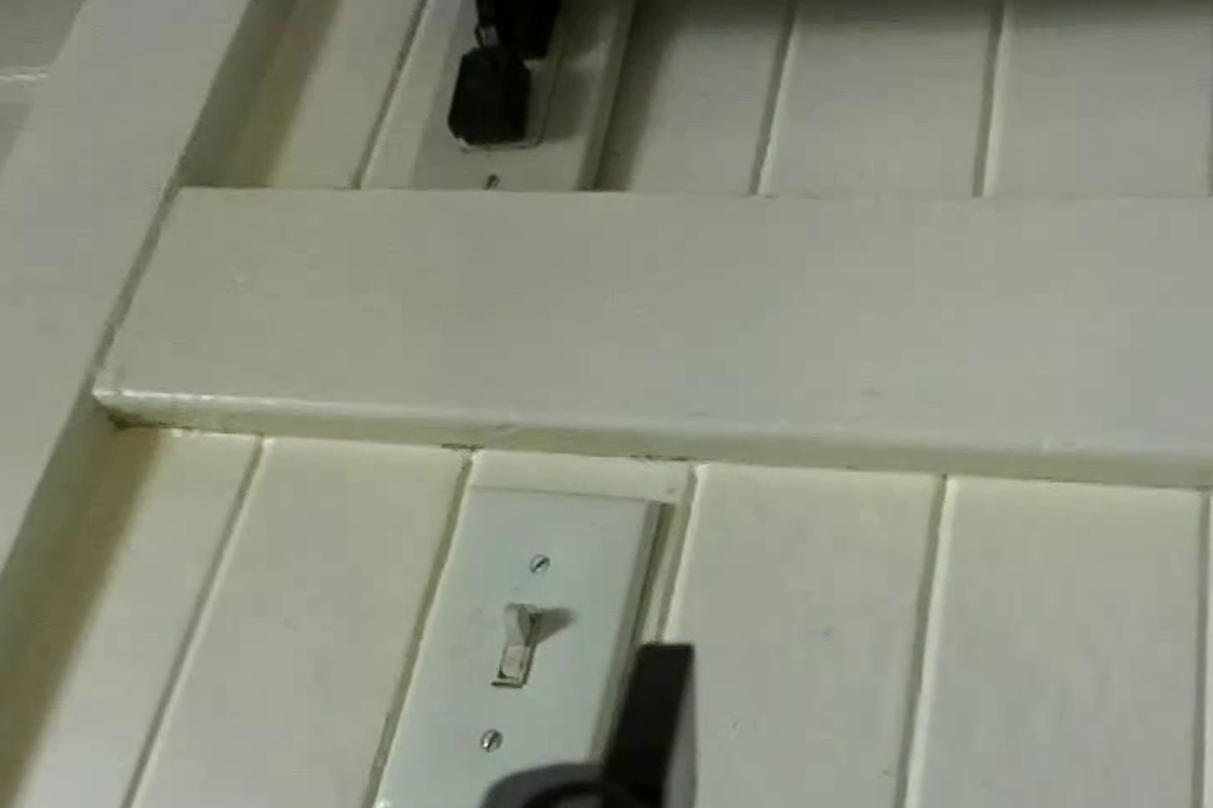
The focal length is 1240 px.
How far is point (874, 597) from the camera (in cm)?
38.9
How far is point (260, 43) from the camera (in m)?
0.527
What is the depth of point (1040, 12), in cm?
47.7
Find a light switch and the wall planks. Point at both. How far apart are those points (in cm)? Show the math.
Light switch: pixel (522, 643), depth ≈ 39.6 cm
Wall planks: pixel (1067, 687), depth ≈ 36.7 cm
Gap in the image plane ≈ 16.8 cm
Depth gap = 39.6 - 36.7 = 2.9 cm
Total distance = √(gap in the image plane² + depth gap²) = √(16.8² + 2.9²) = 17.0 cm
